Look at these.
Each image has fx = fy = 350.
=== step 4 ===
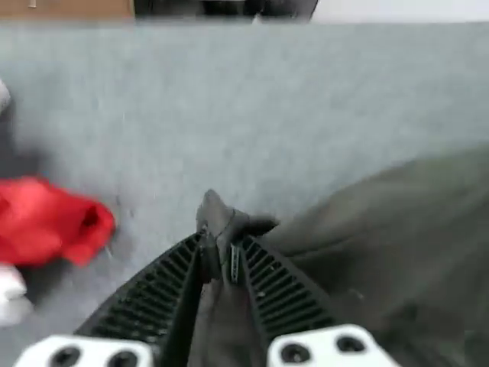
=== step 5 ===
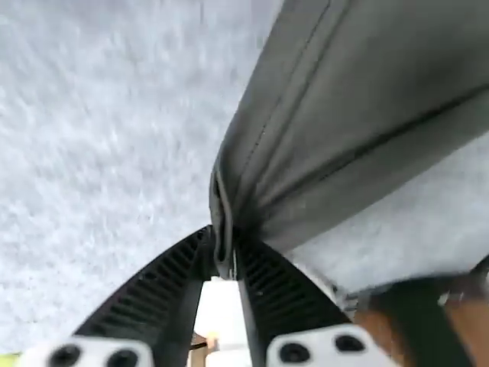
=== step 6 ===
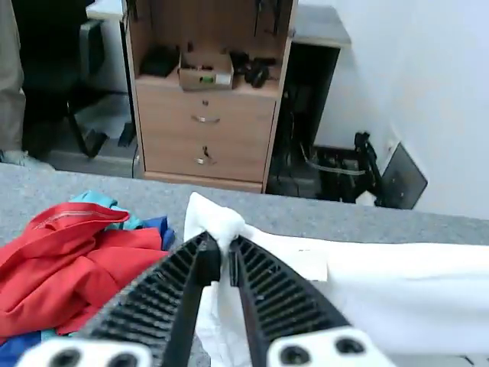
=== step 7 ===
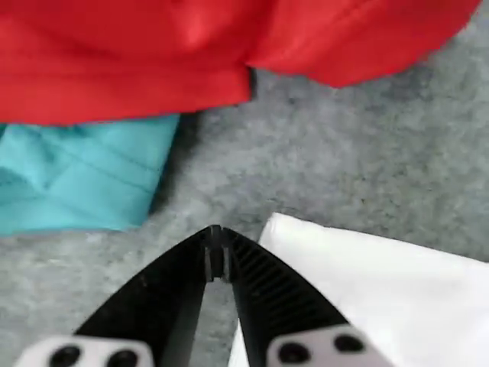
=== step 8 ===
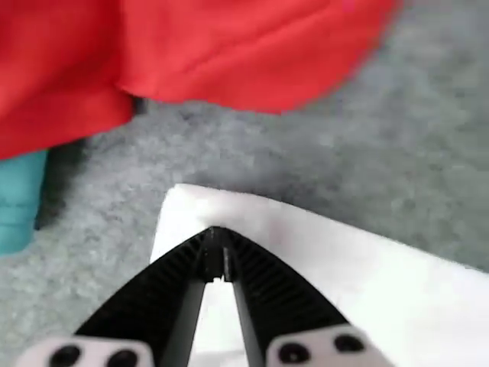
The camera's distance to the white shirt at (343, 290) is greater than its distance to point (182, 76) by 0.061 m.
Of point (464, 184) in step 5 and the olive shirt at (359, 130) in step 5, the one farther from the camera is point (464, 184) in step 5.
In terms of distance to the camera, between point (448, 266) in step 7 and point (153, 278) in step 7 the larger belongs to point (448, 266) in step 7.
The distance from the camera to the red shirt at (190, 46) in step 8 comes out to 0.071 m.
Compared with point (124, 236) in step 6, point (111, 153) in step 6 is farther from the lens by 1.344 m.
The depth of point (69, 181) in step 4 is 0.316 m.
